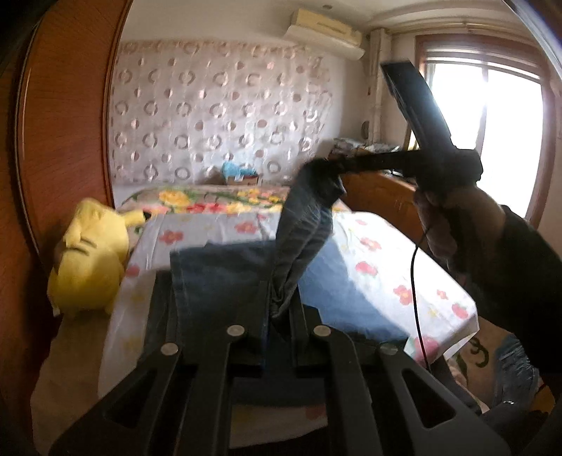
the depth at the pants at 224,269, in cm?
29.3 centimetres
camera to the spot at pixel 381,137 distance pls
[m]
1.993 metres
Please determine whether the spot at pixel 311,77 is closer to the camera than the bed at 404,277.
no
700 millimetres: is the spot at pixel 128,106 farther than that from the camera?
yes
